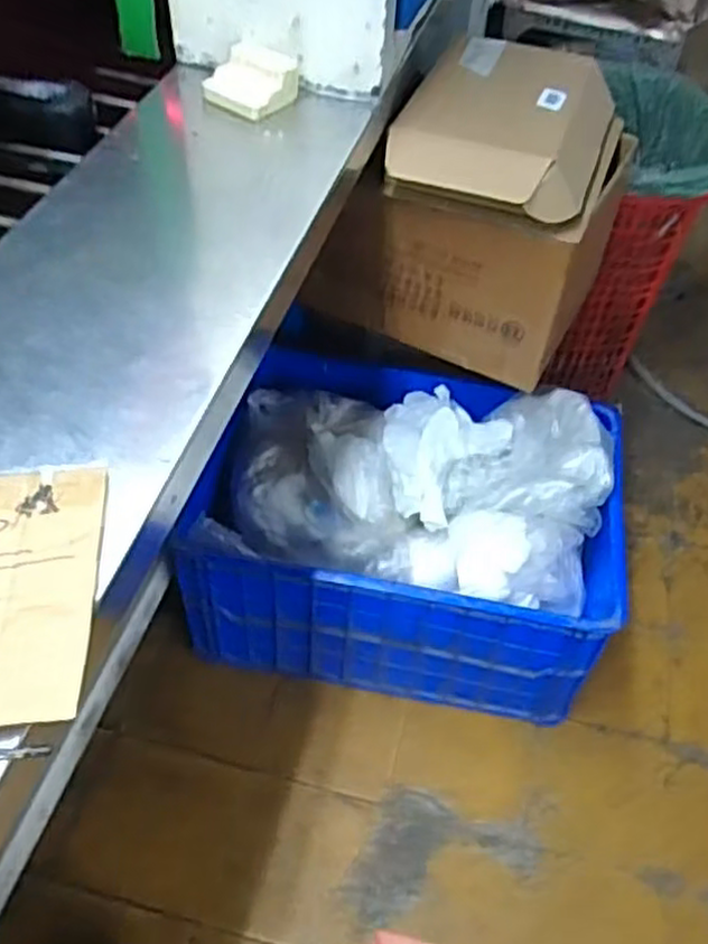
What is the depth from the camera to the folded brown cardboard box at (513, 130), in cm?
103.8
